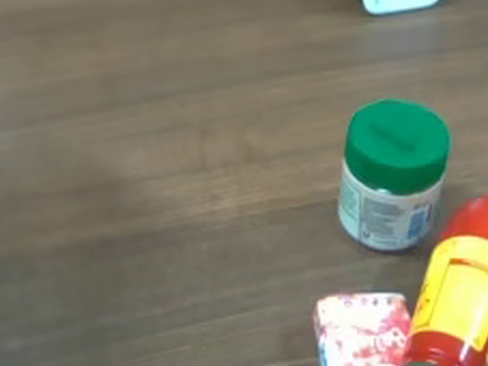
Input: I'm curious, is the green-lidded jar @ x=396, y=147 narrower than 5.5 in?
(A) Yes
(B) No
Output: A
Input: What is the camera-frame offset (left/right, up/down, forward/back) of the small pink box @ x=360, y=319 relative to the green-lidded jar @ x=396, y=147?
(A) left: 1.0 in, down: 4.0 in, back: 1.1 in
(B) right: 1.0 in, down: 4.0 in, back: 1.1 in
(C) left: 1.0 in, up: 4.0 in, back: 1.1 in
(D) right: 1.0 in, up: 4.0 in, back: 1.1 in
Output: A
